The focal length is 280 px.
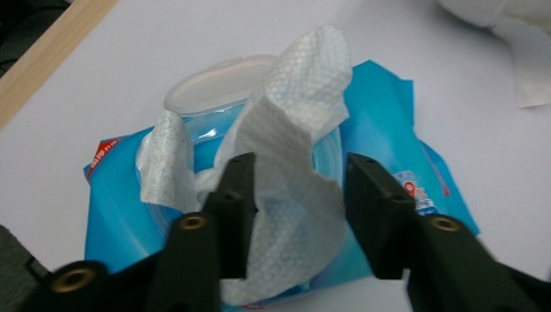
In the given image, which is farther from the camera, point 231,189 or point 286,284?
point 286,284

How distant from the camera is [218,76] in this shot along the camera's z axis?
191 millimetres

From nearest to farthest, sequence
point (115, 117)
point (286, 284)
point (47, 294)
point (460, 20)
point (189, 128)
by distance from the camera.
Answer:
point (47, 294), point (286, 284), point (189, 128), point (460, 20), point (115, 117)

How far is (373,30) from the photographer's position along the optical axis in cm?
24.8

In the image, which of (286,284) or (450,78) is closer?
(286,284)

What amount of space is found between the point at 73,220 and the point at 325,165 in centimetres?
23.1

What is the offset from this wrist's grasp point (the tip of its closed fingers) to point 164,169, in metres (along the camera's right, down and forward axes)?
(-0.055, -0.002, 0.001)

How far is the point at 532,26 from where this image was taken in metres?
0.19

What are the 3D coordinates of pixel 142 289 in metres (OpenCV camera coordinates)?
(-0.030, 0.030, 0.063)

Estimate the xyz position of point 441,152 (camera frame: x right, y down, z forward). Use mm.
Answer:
(120, -3, 204)

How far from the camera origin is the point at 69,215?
24.5 centimetres

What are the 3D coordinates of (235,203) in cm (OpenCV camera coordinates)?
(-1.0, 1.2, 7.3)

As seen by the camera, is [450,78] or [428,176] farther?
[450,78]

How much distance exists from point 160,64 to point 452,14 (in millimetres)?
270

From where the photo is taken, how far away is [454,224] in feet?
0.21

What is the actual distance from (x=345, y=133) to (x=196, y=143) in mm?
82

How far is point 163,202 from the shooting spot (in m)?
0.12

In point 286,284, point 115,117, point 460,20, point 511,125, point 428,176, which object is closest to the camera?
point 286,284

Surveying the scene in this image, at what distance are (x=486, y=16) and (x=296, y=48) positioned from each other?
0.18 metres

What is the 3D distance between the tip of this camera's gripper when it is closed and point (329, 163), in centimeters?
3.3

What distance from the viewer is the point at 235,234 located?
0.07 meters

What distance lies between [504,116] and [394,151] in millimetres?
127

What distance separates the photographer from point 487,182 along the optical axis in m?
0.19

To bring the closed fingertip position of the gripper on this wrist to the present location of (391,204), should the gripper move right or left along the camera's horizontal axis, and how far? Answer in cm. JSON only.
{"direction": "right", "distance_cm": 2.0}

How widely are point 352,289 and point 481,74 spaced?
0.622ft

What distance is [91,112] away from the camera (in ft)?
0.90

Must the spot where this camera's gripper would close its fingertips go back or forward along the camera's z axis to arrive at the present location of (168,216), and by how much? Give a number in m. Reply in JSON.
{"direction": "forward", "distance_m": 0.027}
